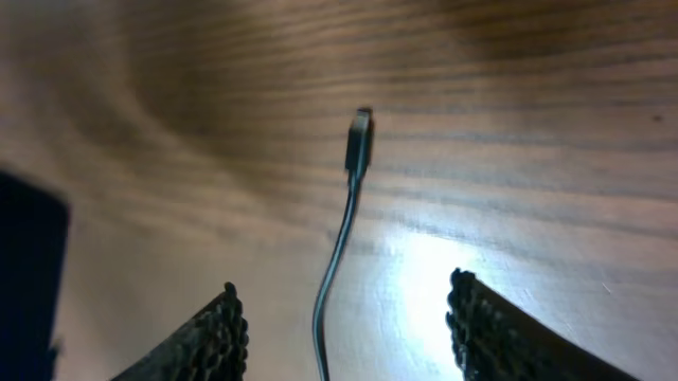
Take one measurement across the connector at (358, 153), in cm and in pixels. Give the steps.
Physical span ≈ 3.4 cm
Edge pixels: (355, 178), (364, 108)
Apparent span = √((364 - 355)² + (178 - 108)²) = 71 px
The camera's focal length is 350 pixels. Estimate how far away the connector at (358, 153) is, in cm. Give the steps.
Depth = focal length · physical span / apparent span = 350 · 3.4 / 71 = 16.8 cm
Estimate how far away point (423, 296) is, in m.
0.181
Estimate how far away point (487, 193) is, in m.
0.155
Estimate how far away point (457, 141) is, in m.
0.154
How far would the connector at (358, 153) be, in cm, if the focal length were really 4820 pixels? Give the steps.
Depth = focal length · physical span / apparent span = 4820 · 3.4 / 71 = 230.8 cm
